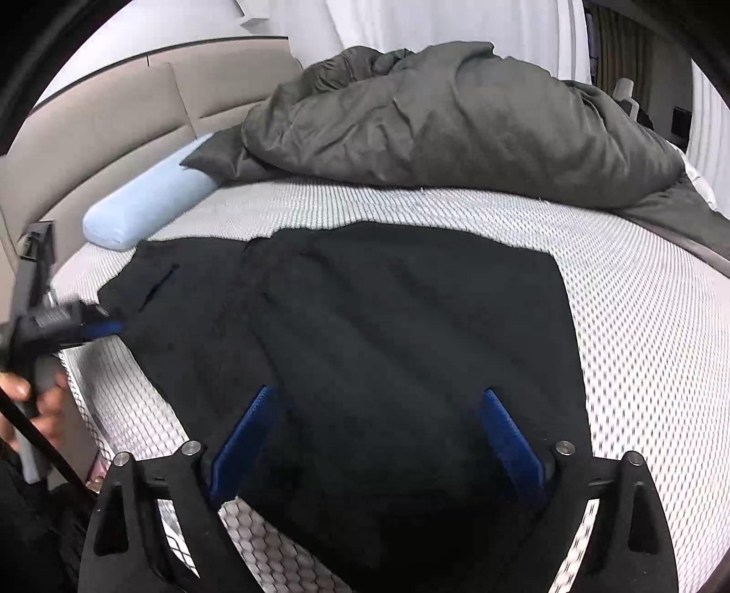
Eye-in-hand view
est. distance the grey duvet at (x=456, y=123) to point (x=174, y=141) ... 126.5 cm
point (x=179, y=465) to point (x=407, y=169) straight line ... 51.3 cm
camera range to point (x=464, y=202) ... 39.7 cm
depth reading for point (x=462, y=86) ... 35.5 cm
